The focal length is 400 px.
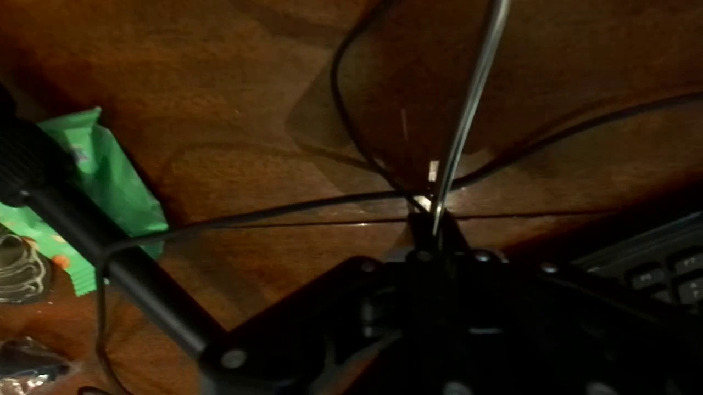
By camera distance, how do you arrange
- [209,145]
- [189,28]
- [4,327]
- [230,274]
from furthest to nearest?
1. [4,327]
2. [230,274]
3. [209,145]
4. [189,28]

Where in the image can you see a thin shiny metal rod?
[473,104]

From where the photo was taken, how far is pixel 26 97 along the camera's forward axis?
190 mm

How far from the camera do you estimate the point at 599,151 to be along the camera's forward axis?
189 mm

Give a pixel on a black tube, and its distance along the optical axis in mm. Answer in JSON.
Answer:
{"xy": [156, 299], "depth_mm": 180}

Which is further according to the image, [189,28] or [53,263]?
[53,263]

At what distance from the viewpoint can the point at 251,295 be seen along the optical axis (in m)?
0.230

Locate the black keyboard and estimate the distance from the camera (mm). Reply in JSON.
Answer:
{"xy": [664, 275], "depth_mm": 190}

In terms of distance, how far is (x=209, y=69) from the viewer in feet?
0.593

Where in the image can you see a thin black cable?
[307,205]

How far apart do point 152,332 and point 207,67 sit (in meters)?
0.164

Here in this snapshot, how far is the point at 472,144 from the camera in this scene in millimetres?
190

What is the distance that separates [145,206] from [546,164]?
19.4 centimetres

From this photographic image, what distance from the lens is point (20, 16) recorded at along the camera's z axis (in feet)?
0.578

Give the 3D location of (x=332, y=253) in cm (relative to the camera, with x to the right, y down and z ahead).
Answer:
(-1.2, 2.9, 21.6)

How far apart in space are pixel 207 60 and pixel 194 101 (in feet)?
0.066

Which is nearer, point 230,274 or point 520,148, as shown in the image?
point 520,148

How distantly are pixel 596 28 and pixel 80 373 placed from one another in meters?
0.346

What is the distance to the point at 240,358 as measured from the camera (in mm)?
85

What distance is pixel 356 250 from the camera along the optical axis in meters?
0.215

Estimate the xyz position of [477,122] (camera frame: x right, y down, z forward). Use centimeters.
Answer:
(5.7, -3.5, 18.6)

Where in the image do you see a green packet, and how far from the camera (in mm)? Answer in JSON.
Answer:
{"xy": [118, 181], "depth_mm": 191}
